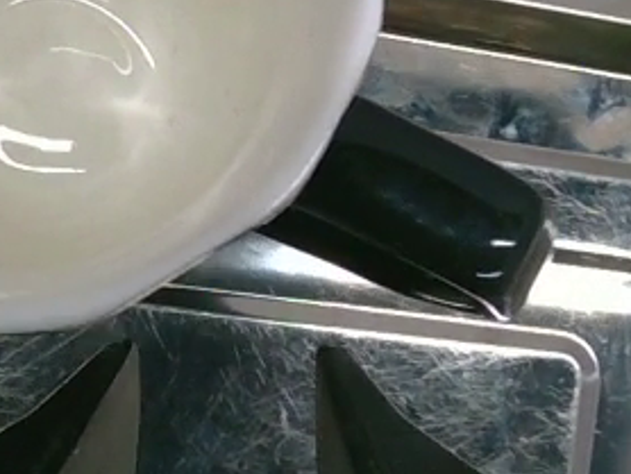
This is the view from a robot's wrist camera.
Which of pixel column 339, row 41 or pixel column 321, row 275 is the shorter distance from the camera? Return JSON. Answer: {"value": "pixel column 339, row 41"}
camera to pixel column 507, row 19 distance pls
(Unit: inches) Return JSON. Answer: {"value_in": 8.2}
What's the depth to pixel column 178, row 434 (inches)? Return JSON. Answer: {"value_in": 7.9}
